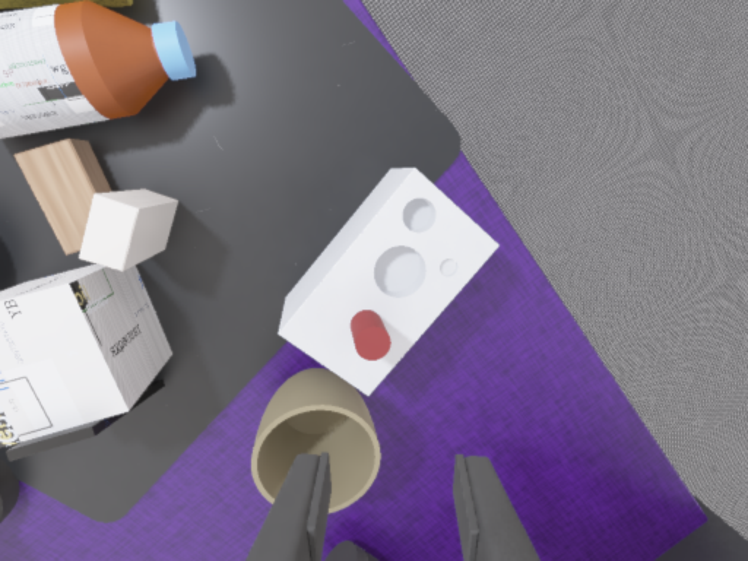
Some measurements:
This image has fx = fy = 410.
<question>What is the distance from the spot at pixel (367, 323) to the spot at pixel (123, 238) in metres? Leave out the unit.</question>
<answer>0.15</answer>
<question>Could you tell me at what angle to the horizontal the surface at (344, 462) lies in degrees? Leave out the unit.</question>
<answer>83</answer>
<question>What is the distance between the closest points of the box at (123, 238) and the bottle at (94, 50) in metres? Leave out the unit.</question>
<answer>0.04</answer>
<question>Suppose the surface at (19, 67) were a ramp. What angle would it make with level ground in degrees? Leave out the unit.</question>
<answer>9</answer>
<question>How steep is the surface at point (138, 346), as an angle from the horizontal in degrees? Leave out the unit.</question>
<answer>90</answer>
